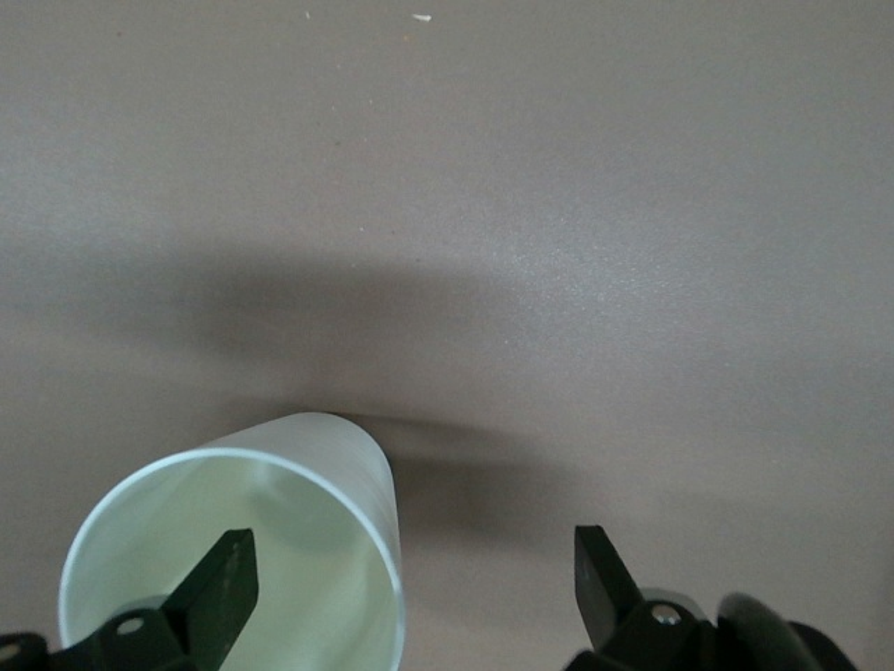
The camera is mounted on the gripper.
How far must the end effector move forward until its tips are level with the white cup? No need to be exact.
Answer:
3 centimetres.
For alignment with the white cup, what lateral step should the arm take? No need to be exact.
Answer:
6 centimetres to the left.
